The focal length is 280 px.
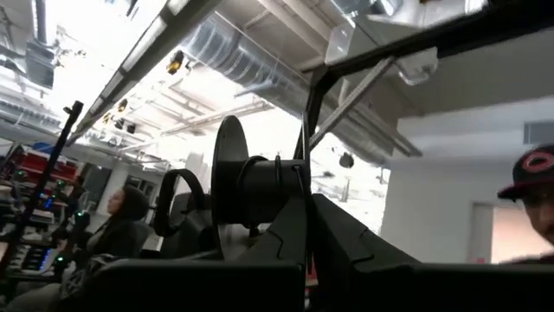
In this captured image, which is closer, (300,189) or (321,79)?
(300,189)

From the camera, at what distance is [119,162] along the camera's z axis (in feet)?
17.244

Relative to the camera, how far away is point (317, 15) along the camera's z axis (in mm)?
2276

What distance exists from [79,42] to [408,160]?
173.61 inches

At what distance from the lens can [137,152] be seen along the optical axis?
5367 millimetres

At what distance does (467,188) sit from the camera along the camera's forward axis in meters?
3.198

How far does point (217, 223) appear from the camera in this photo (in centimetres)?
11.9

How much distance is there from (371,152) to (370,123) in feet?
2.372

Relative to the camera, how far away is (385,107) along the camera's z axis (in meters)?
3.714

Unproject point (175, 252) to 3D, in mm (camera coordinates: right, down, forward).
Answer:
(-96, 88, 260)

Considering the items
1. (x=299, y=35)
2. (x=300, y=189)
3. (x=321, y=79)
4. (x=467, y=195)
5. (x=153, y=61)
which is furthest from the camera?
(x=467, y=195)

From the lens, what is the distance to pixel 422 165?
3608 mm

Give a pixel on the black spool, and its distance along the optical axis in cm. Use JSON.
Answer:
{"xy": [260, 187], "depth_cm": 12.3}

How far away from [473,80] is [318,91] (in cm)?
290.6

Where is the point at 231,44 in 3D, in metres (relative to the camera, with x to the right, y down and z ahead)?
(-0.418, -1.005, 2.475)

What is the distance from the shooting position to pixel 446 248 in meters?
3.167

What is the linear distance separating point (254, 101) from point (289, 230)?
389.3 cm

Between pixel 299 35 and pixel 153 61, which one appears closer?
pixel 153 61
